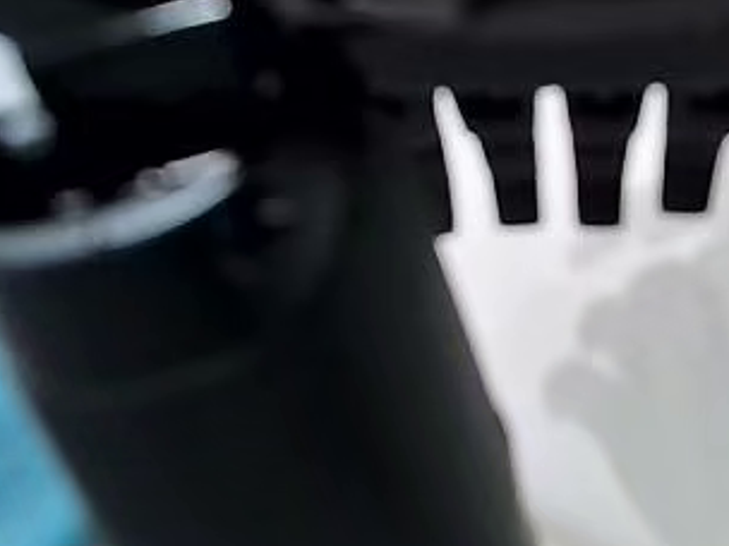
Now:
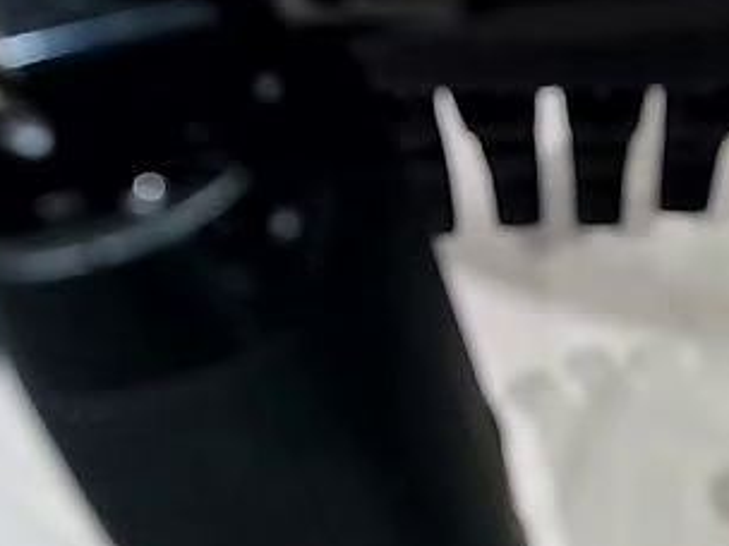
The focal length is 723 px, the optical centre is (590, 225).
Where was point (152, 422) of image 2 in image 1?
on the gripper
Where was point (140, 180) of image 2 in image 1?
on the gripper
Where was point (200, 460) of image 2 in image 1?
on the gripper
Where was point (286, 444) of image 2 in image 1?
on the gripper
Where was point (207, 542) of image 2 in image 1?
on the gripper
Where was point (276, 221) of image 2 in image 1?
on the gripper
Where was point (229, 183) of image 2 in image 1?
on the gripper
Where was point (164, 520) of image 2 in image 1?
on the gripper
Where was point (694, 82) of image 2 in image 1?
on the gripper
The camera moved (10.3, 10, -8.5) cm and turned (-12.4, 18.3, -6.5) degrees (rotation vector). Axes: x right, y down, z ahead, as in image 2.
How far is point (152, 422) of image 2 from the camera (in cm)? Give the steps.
In image 1: it moves with the camera, so can't triangulate
Estimated depth: about 6.4 cm
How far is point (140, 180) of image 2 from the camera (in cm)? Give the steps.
In image 1: it moves with the camera, so can't triangulate
Estimated depth: about 5.8 cm
